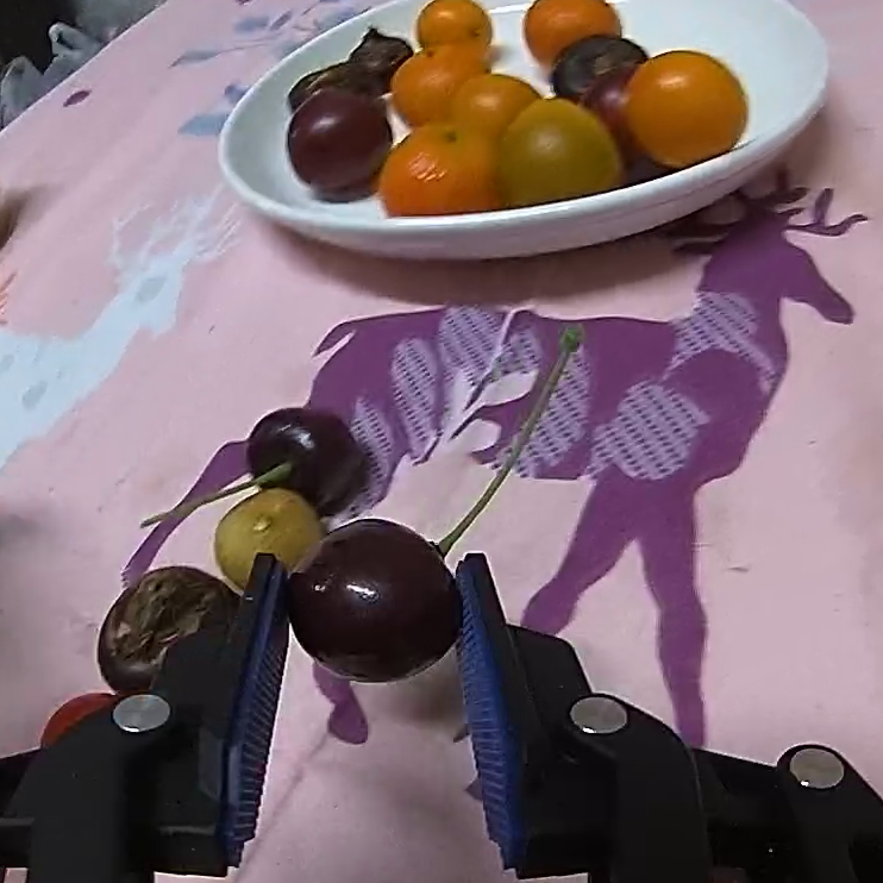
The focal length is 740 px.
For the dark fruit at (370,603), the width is 2.9 cm.
